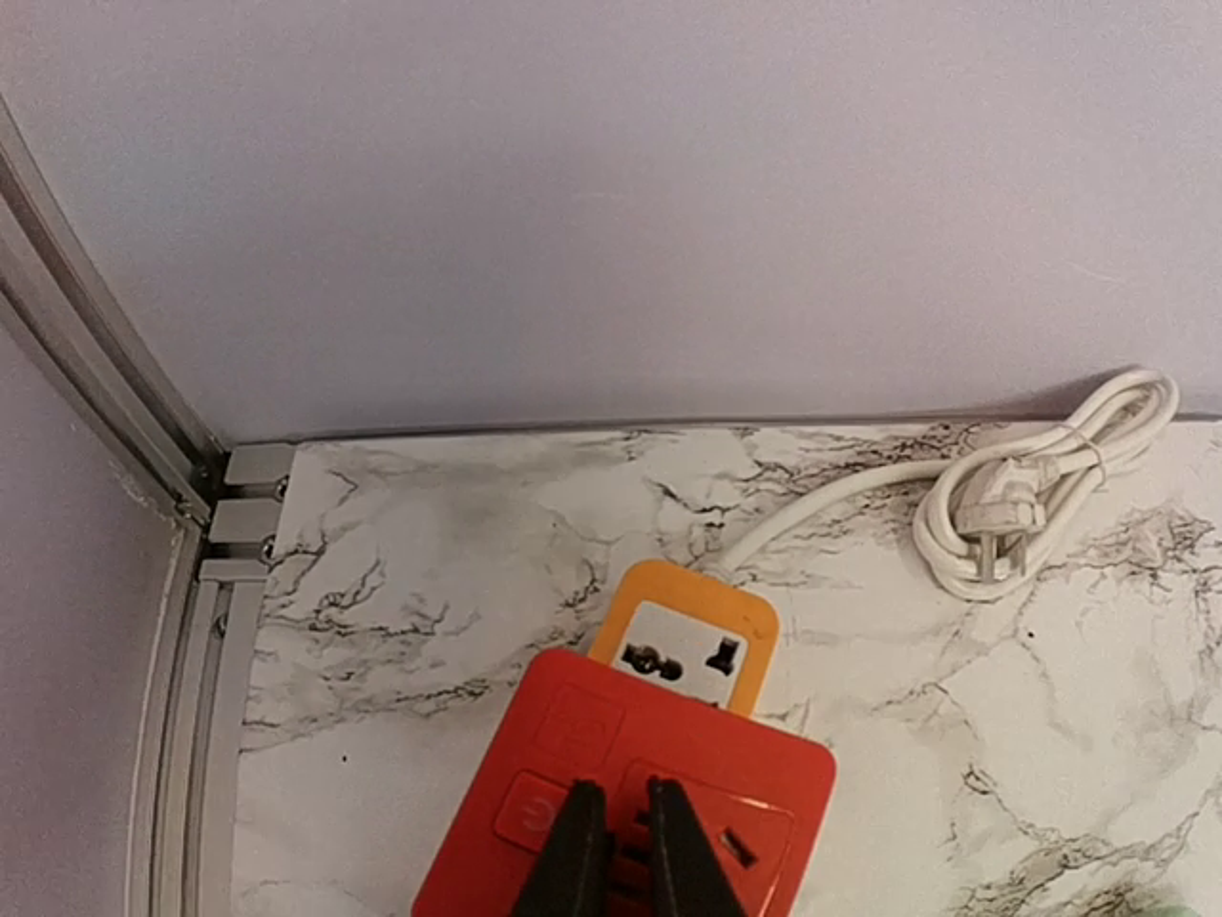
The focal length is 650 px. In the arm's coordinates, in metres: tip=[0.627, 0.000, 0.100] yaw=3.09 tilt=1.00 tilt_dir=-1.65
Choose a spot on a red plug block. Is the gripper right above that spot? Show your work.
Red plug block: pixel (583, 721)
Going straight down, the gripper lands at: (627, 809)
Error right in the picture: about -0.008 m
Error up in the picture: about 0.016 m
Picture right, in the arm's axes = (cos(yaw), sin(yaw)) = (cos(3.09), sin(3.09)) = (-0.999, 0.052)
Picture up, in the arm's axes = (-sin(yaw), cos(yaw)) = (-0.052, -0.999)
Move = error right * picture right + error up * picture up = -0.008 * (-0.999, 0.052) + 0.016 * (-0.052, -0.999) = (0.007, -0.016) m
Goal = tip + move = (0.627, 0.000) + (0.007, -0.016) = (0.634, -0.016) m
Length of the move = sqrt(0.007^2 + (-0.016)^2) = 0.017 m
Lined up (within 0.02 m)? 0.017 < 0.02, so yes
